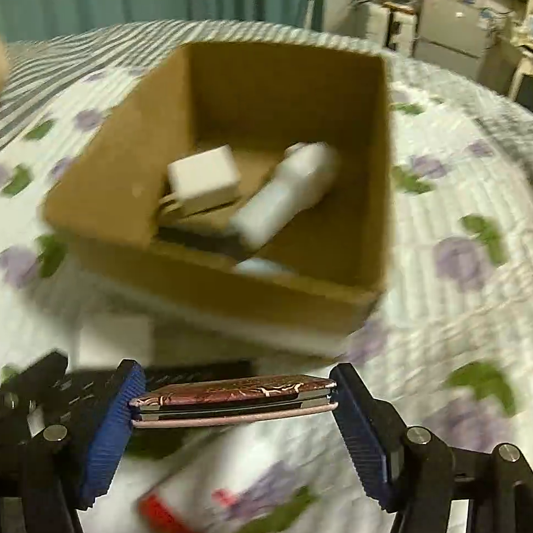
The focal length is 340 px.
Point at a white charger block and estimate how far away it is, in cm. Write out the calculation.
Pixel: (205, 180)
Edges: (171, 190), (238, 171)
Apparent span = √((238 - 171)² + (190 - 171)²) = 70 px
Actual span ≈ 5.8 cm
Distance from the camera = focal length · actual span / apparent span = 340 · 5.8 / 70 = 28.2 cm
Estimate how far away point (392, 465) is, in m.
0.06
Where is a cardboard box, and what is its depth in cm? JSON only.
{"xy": [260, 98], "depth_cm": 29.2}
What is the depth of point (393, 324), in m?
0.22
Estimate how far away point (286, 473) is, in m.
0.17
